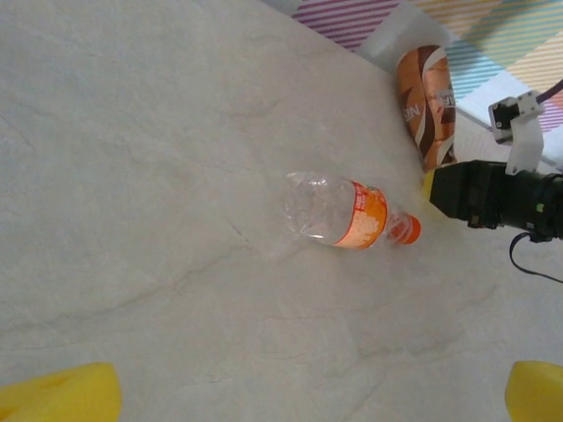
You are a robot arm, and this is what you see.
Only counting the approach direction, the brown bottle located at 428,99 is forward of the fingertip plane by 39.3 centimetres.
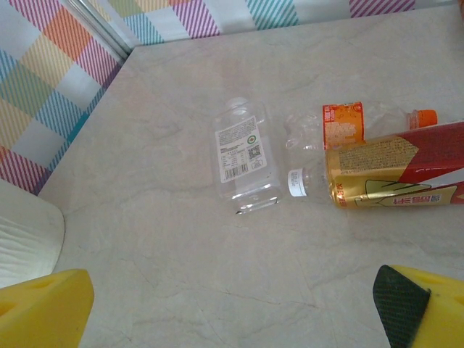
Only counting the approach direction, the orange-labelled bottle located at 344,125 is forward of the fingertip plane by 23.0 centimetres.
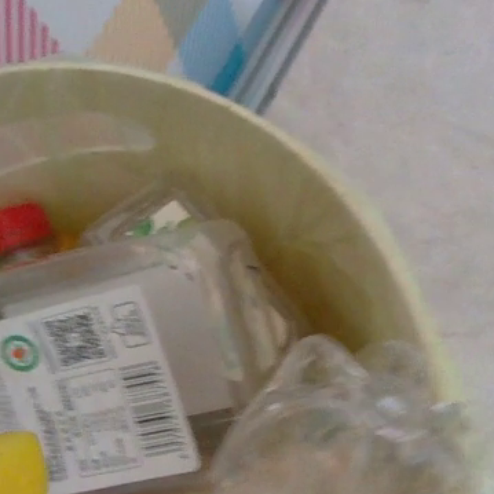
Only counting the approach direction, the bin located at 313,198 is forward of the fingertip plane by 10.2 centimetres.
